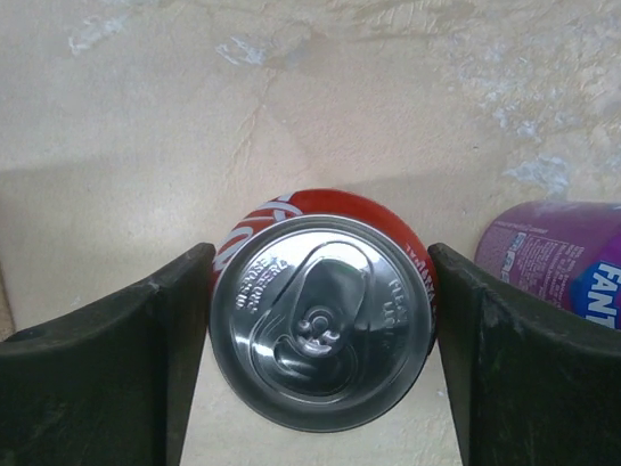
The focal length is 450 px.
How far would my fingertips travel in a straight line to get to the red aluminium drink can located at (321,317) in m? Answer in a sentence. The distance separating the red aluminium drink can located at (321,317) from the fingertips is 0.042 metres.
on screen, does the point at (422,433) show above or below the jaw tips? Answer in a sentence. In the picture, the point at (422,433) is below the jaw tips.
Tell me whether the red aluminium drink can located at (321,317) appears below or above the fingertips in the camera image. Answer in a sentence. The red aluminium drink can located at (321,317) appears below the fingertips in the camera image.
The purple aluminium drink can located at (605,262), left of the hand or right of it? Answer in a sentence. The purple aluminium drink can located at (605,262) is positioned to the gripper's right.
